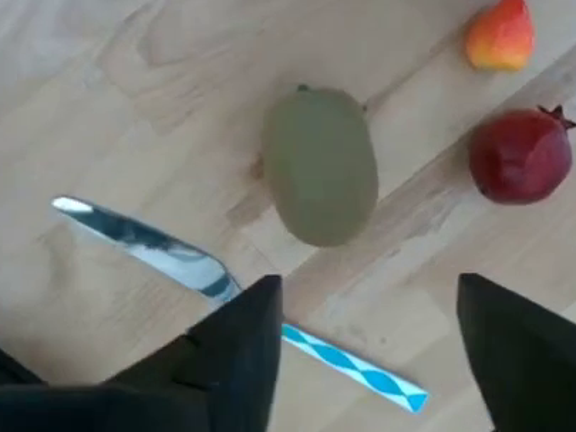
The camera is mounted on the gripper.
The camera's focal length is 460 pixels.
- shallower of point (70, 243) and the blue-and-white patterned handle at pixel (359, 370): Point (70, 243)
- depth at point (86, 222): 21.8 cm
- point (103, 344) / the blue-and-white patterned handle at pixel (359, 370) distance: 13.5 cm
- point (86, 222) / point (70, 243) distance: 1.3 cm
